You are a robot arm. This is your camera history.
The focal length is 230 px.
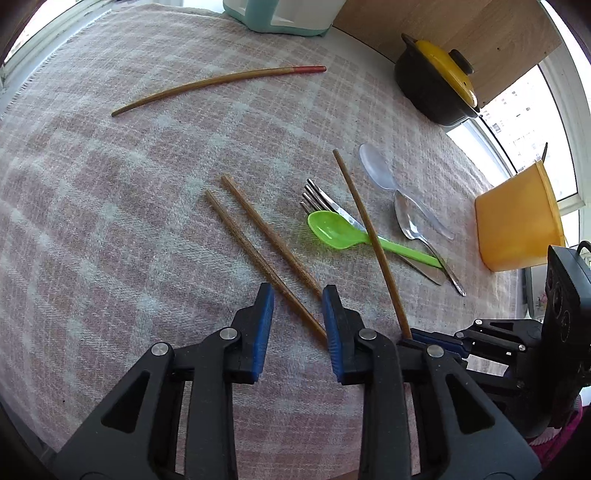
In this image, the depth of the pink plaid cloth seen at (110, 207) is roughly 10.7 centimetres.
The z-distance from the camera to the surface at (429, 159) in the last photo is 24.6 centimetres.
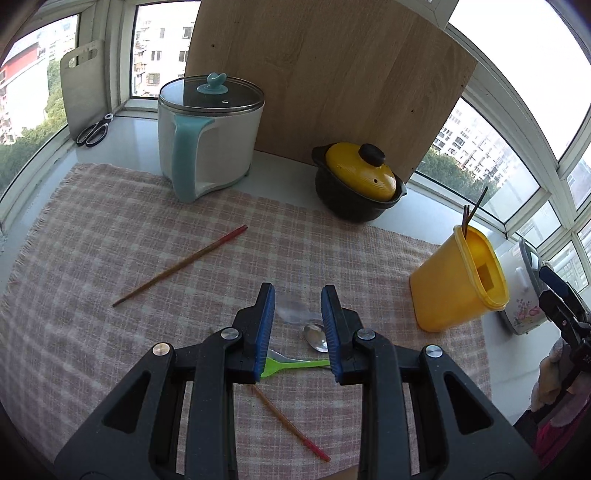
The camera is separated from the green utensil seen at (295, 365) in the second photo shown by 23.4 centimetres.
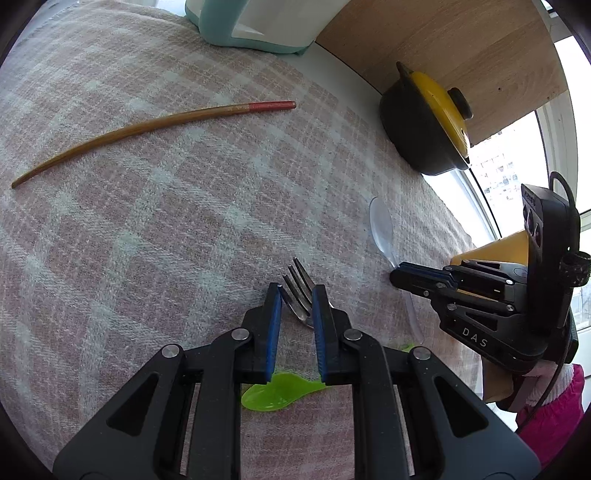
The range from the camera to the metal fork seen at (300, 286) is 13.4 centimetres.
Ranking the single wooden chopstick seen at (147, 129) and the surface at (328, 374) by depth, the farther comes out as the single wooden chopstick seen at (147, 129).
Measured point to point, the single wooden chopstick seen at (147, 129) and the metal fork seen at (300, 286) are 13.4 centimetres apart.
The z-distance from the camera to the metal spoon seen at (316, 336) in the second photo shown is 26.6 centimetres.
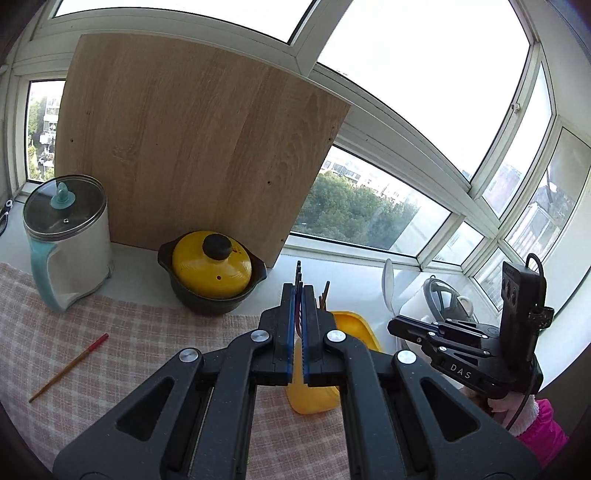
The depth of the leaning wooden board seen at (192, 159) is 35.1 centimetres.
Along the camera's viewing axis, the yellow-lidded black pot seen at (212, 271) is 33.8 centimetres out.
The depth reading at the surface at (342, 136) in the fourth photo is 44.0 centimetres.
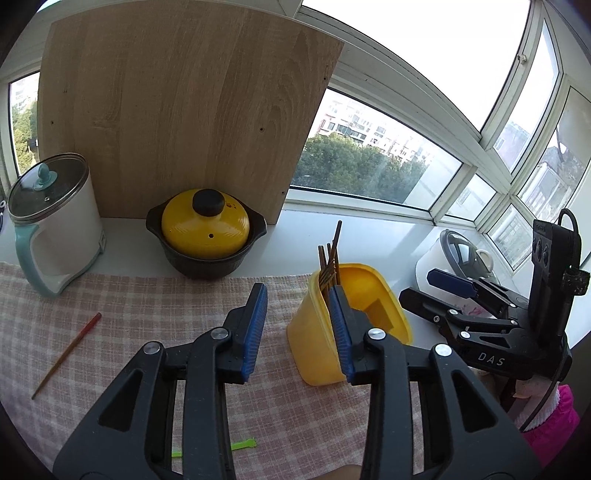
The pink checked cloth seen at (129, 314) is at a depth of 25.2 centimetres.
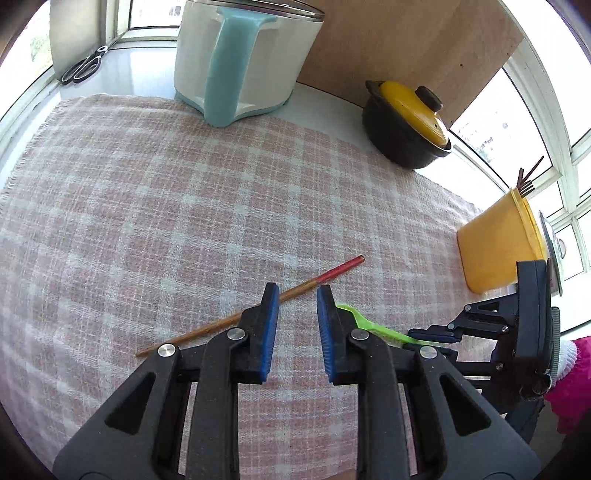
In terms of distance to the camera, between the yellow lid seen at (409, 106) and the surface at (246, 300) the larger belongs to the yellow lid seen at (409, 106).
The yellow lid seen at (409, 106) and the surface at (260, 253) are 28.4 centimetres apart.
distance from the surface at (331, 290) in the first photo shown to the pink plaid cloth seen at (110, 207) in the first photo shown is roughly 14.2 centimetres
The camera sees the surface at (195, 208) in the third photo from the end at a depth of 40.4 centimetres.
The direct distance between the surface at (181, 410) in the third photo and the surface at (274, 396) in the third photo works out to 6.6 centimetres.
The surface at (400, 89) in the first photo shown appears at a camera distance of 28.1 centimetres.
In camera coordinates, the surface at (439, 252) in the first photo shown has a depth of 20.7 centimetres.
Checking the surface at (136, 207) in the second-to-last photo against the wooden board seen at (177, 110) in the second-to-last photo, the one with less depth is the wooden board seen at (177, 110) in the second-to-last photo.
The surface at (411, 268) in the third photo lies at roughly 17.7 centimetres from the camera.
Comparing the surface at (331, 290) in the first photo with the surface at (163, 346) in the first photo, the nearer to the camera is the surface at (163, 346) in the first photo.
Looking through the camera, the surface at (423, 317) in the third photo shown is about 20.7 centimetres away.
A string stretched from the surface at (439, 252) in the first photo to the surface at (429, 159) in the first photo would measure 12.5 centimetres.
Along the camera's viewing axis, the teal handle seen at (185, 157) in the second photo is 23.7 centimetres out.
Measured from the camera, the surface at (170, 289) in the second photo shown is 24.4 centimetres away.
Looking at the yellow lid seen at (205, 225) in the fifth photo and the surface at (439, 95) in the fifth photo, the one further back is the surface at (439, 95) in the fifth photo.
